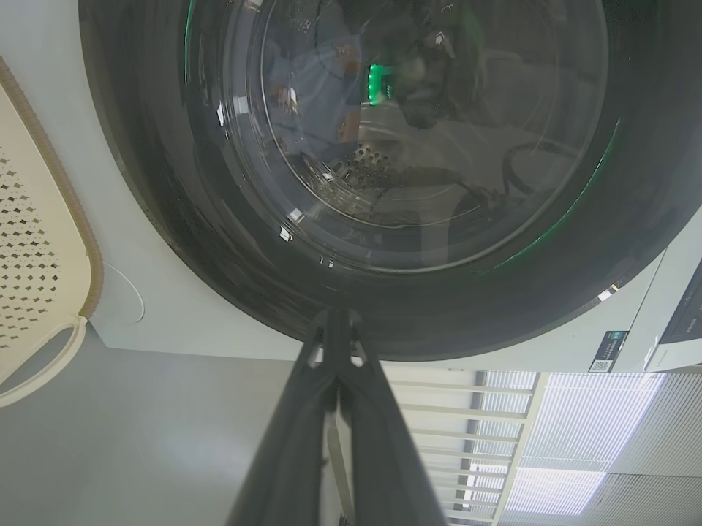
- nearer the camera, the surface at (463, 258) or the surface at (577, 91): The surface at (577, 91).
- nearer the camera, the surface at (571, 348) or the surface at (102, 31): The surface at (102, 31).
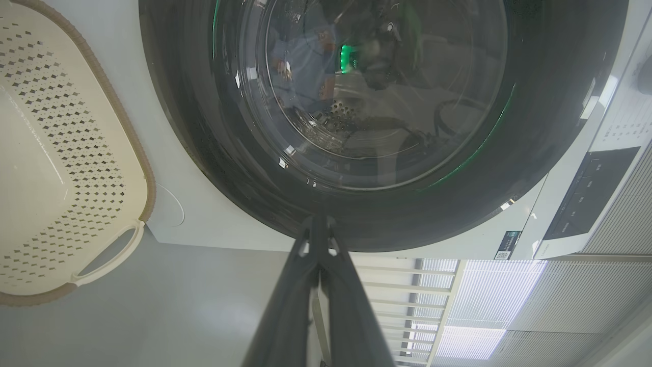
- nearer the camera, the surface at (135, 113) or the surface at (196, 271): The surface at (135, 113).
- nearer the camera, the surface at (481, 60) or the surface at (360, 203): The surface at (481, 60).
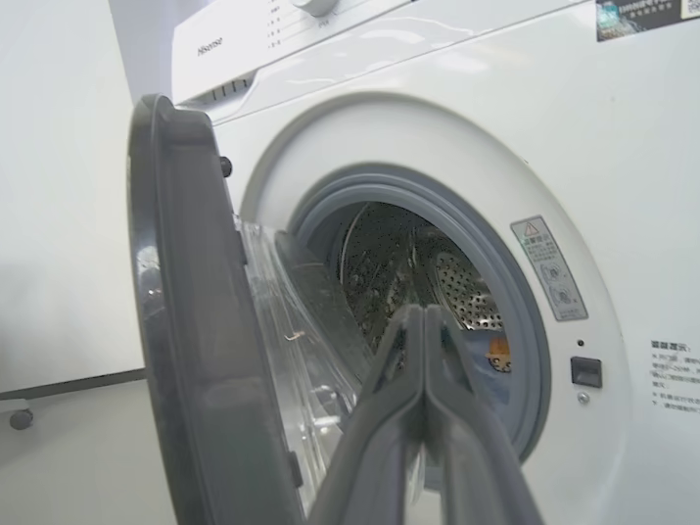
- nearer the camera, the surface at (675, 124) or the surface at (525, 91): The surface at (675, 124).
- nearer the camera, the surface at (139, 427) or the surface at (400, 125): The surface at (400, 125).
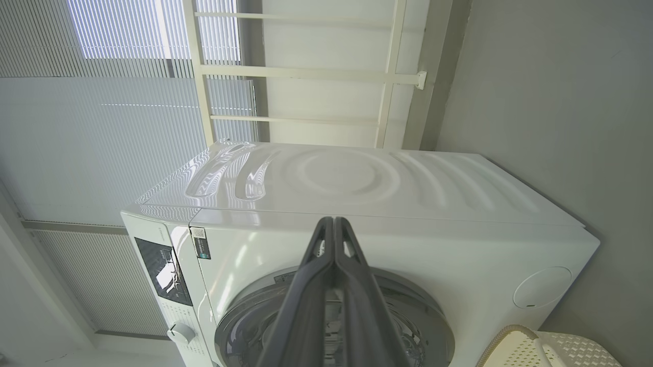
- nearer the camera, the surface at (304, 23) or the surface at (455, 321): The surface at (455, 321).
